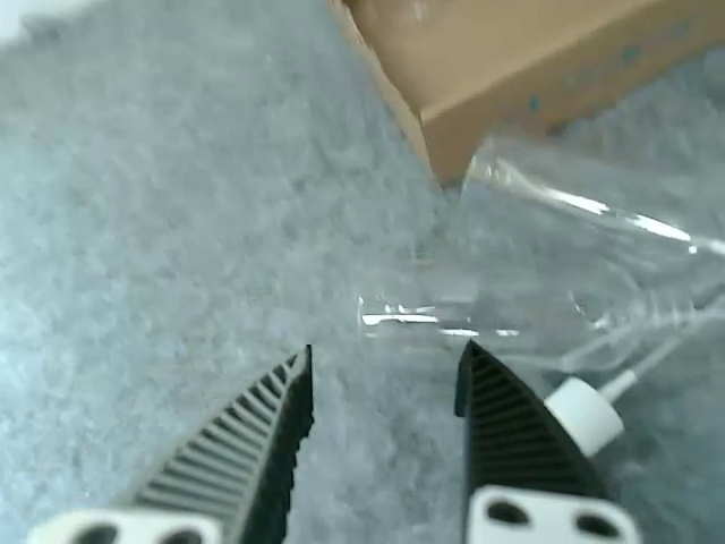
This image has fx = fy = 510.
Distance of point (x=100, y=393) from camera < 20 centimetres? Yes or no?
No
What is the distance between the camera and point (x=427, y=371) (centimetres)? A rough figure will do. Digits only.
20
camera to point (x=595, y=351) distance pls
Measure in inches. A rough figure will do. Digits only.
7
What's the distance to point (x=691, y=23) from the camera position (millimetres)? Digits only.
211
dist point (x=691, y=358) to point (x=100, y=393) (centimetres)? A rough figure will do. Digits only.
26
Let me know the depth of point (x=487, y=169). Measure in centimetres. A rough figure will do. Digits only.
22
